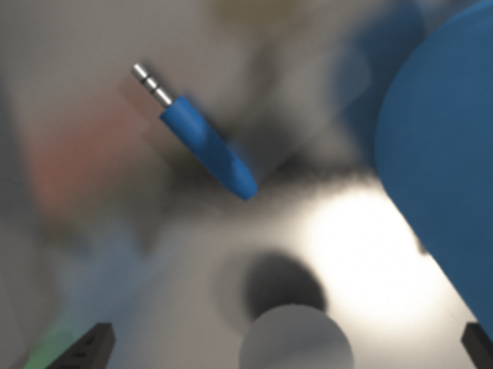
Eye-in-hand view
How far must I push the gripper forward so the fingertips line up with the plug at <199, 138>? Approximately 19 millimetres.
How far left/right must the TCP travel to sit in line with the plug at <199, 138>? Roughly 26 millimetres left.
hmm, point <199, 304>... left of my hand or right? For point <199, 304>, it's left.
